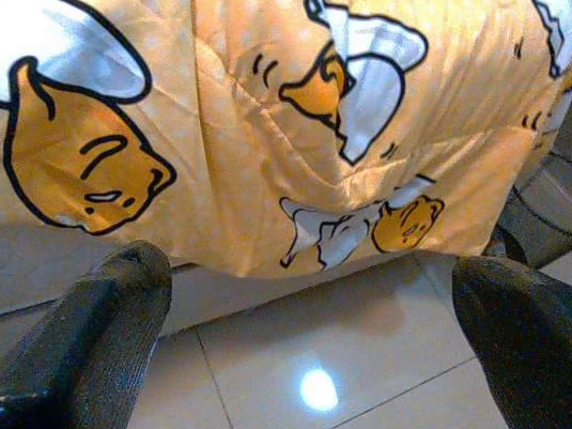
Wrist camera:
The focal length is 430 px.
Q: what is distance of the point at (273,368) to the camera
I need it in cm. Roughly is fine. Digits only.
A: 80
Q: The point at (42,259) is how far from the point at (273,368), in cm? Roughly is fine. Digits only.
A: 49
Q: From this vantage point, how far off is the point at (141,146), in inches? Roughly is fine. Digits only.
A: 14
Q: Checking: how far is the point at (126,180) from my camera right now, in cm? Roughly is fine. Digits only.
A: 38
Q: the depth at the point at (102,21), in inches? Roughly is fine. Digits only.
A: 12
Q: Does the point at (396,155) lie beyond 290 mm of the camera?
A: Yep
